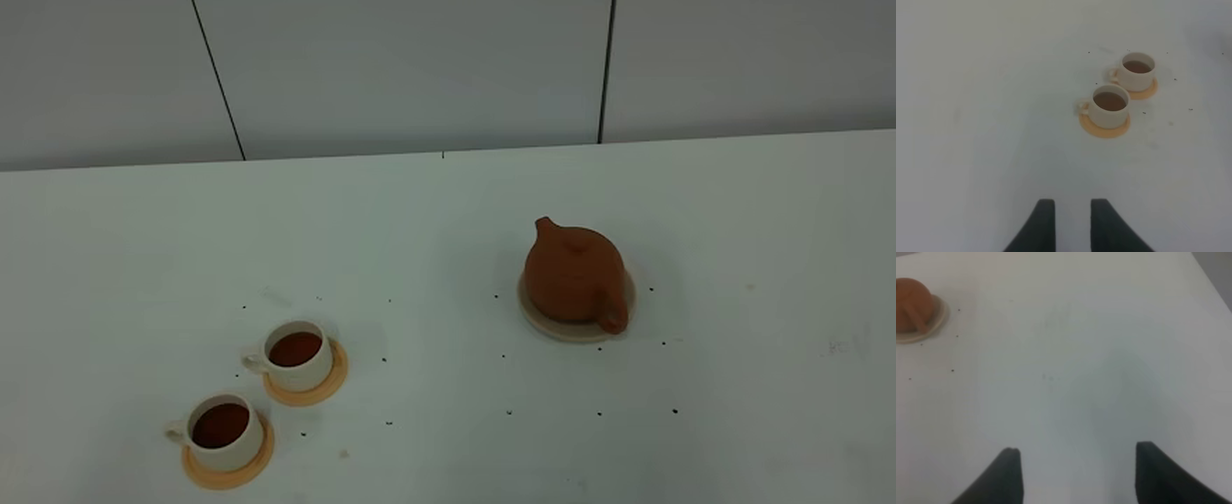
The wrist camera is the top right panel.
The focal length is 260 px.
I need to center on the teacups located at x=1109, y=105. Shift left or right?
right
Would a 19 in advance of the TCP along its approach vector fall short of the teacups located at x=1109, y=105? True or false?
false
